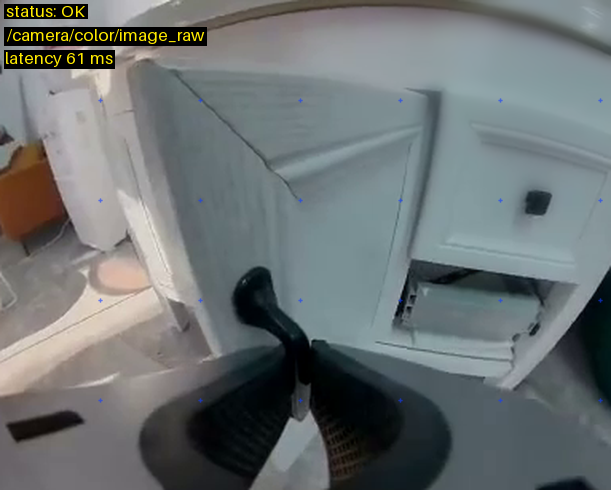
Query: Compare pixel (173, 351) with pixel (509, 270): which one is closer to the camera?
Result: pixel (509, 270)
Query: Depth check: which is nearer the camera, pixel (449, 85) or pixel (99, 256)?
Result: pixel (449, 85)
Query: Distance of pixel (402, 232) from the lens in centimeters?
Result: 31.1
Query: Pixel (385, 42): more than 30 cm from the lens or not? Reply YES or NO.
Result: NO
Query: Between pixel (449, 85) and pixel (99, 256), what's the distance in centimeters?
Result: 155.9
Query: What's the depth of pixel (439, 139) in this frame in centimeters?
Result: 23.0
